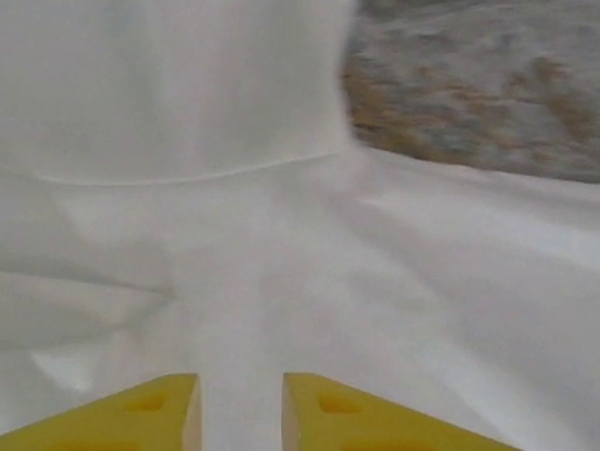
The camera is separated from the surface at column 24, row 448 by 2.6 in.
The surface at column 467, row 311 lies at roughly 7.7 in from the camera.
The direct distance between the surface at column 24, row 448 and the surface at column 467, row 311 works out to 6.0 in.
Comparing the surface at column 8, row 286 and the surface at column 481, row 90, the smaller distance from the camera belongs to the surface at column 8, row 286.
The camera is separated from the surface at column 50, row 237 by 7.0 in.
Relative to the camera, the surface at column 473, row 55 sits at a depth of 7.9 in.
